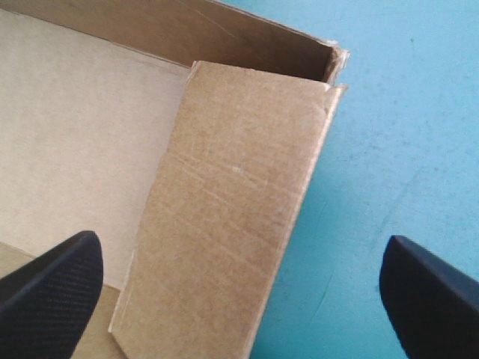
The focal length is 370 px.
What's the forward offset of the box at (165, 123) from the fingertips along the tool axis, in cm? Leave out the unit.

16.8

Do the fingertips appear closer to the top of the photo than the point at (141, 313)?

yes

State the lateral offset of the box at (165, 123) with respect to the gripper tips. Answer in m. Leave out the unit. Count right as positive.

-0.057

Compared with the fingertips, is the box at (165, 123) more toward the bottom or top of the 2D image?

top

